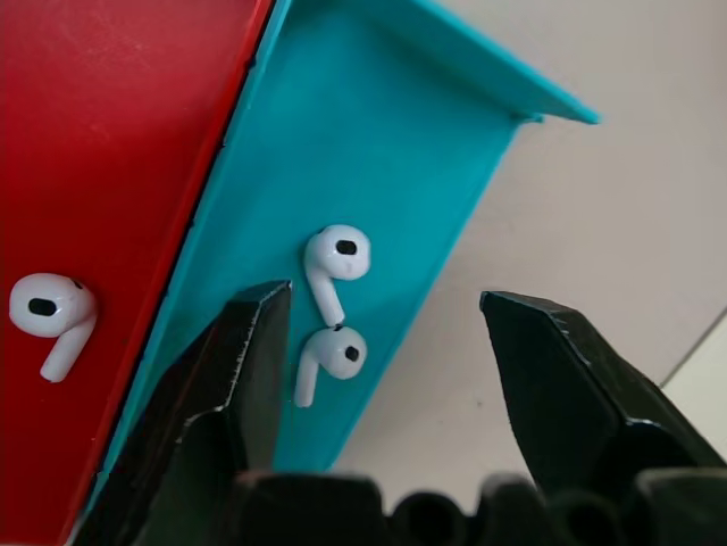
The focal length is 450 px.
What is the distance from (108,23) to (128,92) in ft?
0.05

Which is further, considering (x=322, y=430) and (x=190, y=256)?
(x=322, y=430)

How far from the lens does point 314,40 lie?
0.365 ft

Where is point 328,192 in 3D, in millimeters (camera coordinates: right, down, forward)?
(-9, -24, 136)

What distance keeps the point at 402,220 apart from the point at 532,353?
0.08m

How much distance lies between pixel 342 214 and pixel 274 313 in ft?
0.21

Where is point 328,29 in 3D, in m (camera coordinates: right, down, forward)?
(-0.007, -0.062, 0.113)

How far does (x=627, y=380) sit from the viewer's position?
6.6 cm

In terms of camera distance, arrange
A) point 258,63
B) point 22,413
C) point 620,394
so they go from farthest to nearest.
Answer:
point 22,413 → point 258,63 → point 620,394

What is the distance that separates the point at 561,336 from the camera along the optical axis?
74mm

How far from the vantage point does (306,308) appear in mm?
148

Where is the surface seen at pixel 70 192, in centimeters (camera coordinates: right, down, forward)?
(-7.4, -2.1, 11.5)

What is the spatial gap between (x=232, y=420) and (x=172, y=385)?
0.01 m

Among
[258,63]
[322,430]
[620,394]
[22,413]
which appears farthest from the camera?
[322,430]

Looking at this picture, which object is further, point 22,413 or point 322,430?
point 322,430

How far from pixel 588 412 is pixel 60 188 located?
12.8 centimetres

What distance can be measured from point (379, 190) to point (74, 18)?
3.48 inches

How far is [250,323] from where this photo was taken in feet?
0.24

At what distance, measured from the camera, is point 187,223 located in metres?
0.12

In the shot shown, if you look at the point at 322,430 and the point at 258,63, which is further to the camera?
the point at 322,430

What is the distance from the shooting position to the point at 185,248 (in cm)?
11.4

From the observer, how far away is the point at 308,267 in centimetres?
13.9

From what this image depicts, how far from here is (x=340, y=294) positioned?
150 millimetres
